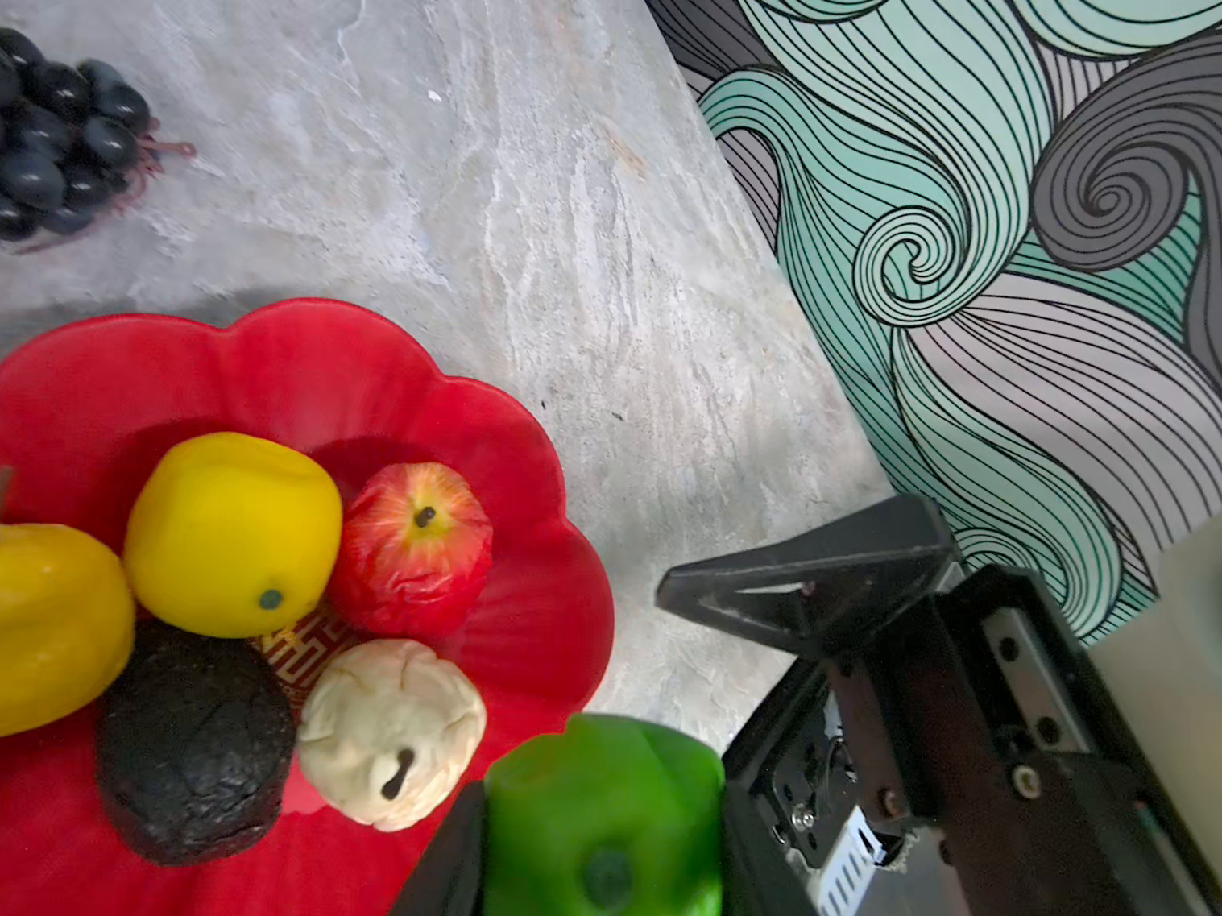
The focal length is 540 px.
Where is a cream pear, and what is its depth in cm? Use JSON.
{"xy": [389, 728], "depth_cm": 17.1}
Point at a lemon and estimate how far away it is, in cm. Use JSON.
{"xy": [234, 527], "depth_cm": 17.3}
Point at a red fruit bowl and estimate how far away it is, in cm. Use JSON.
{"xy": [300, 367], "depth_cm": 23.9}
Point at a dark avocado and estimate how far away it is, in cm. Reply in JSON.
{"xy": [192, 745], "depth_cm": 17.0}
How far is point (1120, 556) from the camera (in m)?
0.529
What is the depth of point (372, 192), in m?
0.322
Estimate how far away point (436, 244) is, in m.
0.337
